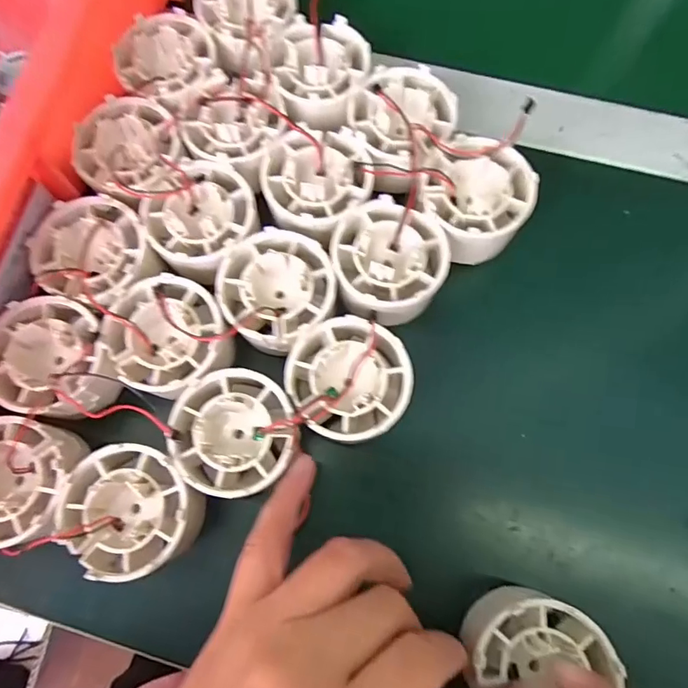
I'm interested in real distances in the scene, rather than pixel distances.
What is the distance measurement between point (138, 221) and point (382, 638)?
196 mm

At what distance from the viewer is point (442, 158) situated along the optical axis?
0.784 ft

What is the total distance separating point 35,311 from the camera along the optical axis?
0.718 feet

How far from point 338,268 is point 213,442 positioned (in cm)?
9.5

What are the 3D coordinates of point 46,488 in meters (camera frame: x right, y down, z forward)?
(-0.120, 0.058, 0.197)

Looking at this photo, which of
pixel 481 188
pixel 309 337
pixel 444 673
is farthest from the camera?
pixel 481 188

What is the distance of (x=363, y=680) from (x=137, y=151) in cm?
23.5

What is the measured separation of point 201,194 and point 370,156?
0.272 ft

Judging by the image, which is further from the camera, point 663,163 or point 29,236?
point 663,163

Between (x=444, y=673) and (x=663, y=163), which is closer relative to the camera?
(x=444, y=673)

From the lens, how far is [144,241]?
225 millimetres

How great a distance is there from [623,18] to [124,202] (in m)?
0.72

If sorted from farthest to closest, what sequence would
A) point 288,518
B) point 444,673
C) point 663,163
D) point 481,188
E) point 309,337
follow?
1. point 663,163
2. point 481,188
3. point 309,337
4. point 288,518
5. point 444,673

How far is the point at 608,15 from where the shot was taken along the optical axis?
65.8 cm

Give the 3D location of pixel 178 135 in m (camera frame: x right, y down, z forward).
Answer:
(-0.079, -0.100, 0.238)

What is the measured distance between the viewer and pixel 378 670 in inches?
5.84

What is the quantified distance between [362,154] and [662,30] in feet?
2.08

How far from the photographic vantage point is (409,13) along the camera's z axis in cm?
66.8

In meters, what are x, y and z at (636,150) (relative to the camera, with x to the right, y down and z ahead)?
(0.164, -0.109, 0.286)

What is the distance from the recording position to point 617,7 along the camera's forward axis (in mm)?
649

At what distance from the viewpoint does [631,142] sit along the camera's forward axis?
0.29 m

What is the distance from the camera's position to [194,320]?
0.719ft
